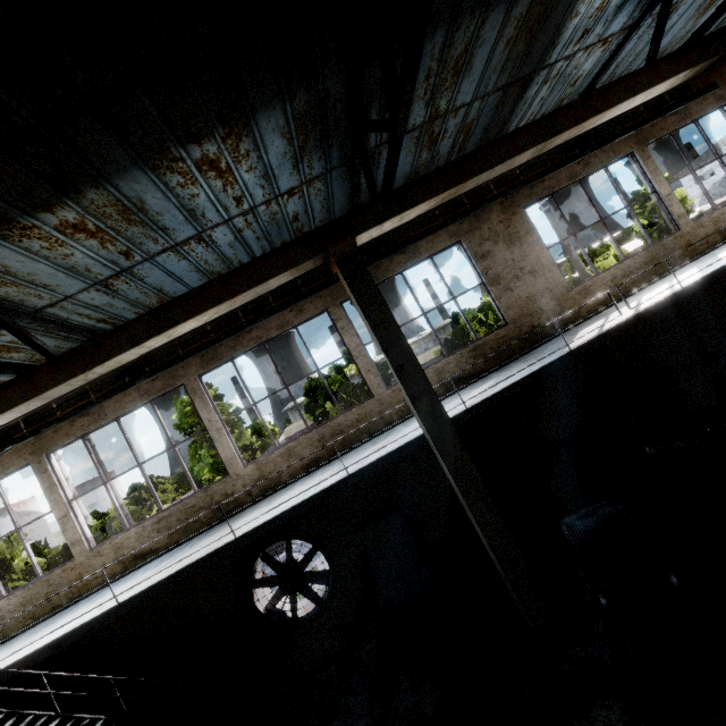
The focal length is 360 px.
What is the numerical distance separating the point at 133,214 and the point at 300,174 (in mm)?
3030

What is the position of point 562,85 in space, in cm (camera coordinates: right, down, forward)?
(488, -680, 890)

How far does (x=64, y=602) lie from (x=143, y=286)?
7.76 meters

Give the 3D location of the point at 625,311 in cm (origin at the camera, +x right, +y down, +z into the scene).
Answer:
(588, -116, 812)

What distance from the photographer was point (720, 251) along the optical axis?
9344 mm

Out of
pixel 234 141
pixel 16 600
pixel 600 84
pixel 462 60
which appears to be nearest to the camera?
pixel 234 141

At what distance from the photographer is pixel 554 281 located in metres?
9.84

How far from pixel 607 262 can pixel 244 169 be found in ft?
96.9

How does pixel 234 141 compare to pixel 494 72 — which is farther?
pixel 494 72

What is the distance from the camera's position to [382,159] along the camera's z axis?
798 centimetres

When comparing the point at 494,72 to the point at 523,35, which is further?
the point at 494,72

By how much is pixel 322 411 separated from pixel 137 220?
2131 centimetres

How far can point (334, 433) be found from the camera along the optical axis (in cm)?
923

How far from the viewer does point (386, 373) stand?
79.8ft

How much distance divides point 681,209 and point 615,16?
544cm

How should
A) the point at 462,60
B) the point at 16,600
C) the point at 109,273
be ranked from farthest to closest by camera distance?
1. the point at 16,600
2. the point at 109,273
3. the point at 462,60

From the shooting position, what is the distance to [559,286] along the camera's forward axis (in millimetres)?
9836

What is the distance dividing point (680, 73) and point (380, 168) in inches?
238

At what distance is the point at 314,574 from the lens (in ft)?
29.3

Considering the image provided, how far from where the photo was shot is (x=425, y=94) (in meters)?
6.74

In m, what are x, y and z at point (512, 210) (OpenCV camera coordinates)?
(4.10, -4.19, 9.97)

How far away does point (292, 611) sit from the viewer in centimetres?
886
